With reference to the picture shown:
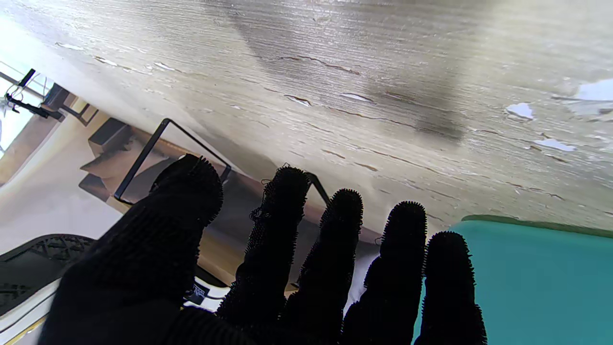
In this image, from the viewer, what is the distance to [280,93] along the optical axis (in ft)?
0.573

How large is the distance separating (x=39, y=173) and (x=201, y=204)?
0.980 m

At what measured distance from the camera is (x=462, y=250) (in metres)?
0.110

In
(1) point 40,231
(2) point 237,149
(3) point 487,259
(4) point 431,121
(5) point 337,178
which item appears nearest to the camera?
(4) point 431,121

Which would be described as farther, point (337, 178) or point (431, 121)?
point (337, 178)

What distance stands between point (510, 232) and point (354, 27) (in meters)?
0.174

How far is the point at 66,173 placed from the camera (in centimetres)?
72.4

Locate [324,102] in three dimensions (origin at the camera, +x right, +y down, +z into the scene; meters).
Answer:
(0.015, -0.049, 0.160)

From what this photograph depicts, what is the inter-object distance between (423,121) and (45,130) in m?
1.102

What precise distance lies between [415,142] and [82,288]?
155 mm

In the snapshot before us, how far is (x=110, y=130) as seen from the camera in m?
0.773

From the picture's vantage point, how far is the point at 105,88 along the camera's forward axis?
48.4cm

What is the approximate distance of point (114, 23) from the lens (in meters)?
0.197

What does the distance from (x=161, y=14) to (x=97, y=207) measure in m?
0.686

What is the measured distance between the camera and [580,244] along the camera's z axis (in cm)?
14.9

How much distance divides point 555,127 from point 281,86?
0.134 m

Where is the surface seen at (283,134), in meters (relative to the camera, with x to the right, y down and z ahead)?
(-0.015, -0.046, 0.247)

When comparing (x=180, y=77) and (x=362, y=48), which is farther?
(x=180, y=77)

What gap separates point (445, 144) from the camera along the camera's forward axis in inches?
5.51

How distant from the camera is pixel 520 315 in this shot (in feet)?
0.495

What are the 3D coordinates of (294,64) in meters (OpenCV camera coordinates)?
(-0.003, -0.063, 0.139)

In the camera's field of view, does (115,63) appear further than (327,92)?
Yes

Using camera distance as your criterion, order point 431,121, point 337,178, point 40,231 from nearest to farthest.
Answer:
point 431,121, point 337,178, point 40,231
